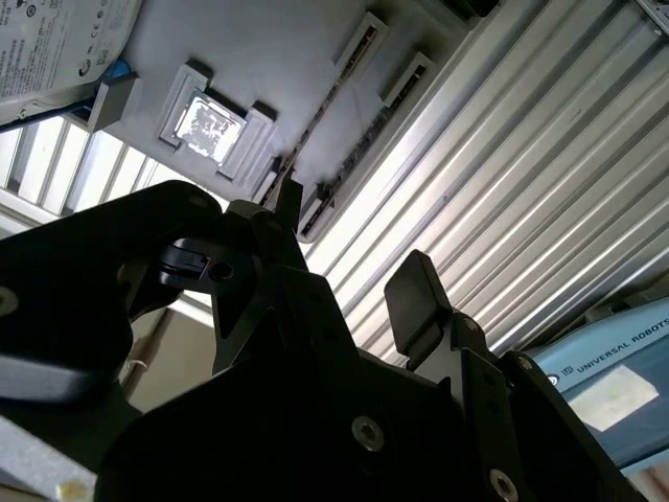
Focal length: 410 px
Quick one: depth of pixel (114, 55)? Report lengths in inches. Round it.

The camera is separated from pixel (114, 55) by 10 in.

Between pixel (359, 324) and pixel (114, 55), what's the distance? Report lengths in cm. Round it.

The distance separating pixel (359, 324) and pixel (114, 55) is roughly 28 cm.

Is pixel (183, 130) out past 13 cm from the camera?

yes

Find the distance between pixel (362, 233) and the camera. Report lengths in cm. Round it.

Along the camera's viewing axis, pixel (362, 233) is 33 cm out.

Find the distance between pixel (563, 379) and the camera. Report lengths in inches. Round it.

From the lens, pixel (563, 379) is about 14 in away.

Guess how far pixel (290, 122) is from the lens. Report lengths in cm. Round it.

Measured from the camera, pixel (290, 122) is 28 cm away.

